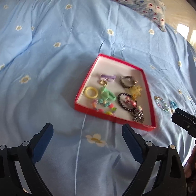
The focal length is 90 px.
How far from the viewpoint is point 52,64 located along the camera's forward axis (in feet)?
1.086

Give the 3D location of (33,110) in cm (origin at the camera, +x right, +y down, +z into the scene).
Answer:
(-16.0, 3.1, 19.0)

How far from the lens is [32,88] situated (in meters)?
0.241

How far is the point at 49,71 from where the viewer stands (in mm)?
303

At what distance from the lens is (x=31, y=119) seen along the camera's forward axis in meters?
0.174

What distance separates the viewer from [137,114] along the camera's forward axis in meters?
0.234

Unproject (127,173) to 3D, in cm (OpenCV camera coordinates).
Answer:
(6.3, 14.4, 13.0)

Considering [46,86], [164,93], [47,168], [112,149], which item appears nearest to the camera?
[47,168]

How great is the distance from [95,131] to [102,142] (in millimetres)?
29

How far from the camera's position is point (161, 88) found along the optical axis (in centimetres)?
35.7

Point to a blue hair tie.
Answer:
[173, 104]

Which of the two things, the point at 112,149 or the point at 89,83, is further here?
the point at 89,83

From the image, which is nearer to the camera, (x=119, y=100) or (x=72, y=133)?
(x=72, y=133)

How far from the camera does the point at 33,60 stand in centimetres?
33.9

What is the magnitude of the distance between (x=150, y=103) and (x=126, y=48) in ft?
1.289

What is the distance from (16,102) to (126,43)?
0.620m

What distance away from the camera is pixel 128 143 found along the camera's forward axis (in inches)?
3.53

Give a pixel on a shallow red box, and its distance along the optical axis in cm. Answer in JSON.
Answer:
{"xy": [82, 84], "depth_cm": 22.8}

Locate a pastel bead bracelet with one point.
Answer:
(161,103)

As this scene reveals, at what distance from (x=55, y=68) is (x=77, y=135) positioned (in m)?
0.269
